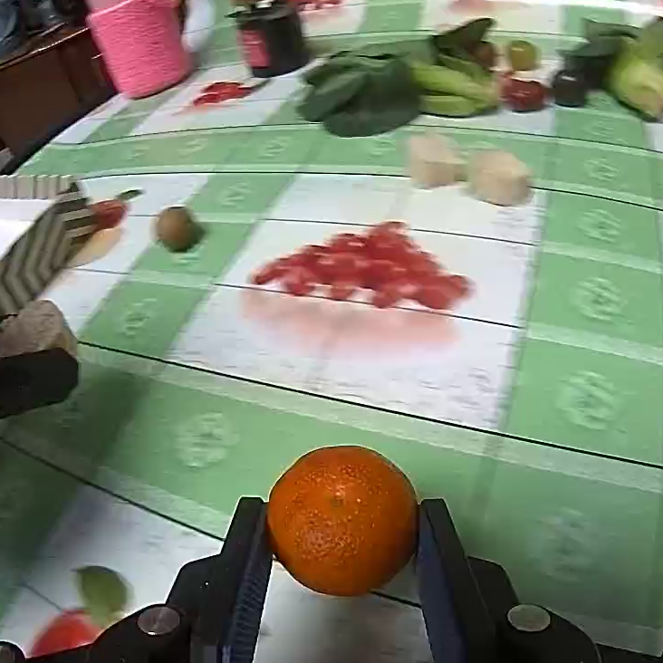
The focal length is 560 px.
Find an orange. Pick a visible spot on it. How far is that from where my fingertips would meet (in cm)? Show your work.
Where the fingertips would meet: at (343, 524), depth ≈ 12.9 cm
Orange: at (341, 509), depth ≈ 10.5 cm
Ahead = object depth − fingertip depth = 10.5 − 12.9 = -2.4 cm
Right of the fingertips ≈ -0.1 cm
Down from the fingertips ≈ -1.0 cm
Distance = √(ahead² + right² + down²) = √((-2.4)² + (-0.1)² + (-1.0)²) = 2.6 cm
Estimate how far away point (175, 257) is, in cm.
27.0
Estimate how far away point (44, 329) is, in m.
0.169
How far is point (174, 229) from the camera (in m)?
0.262
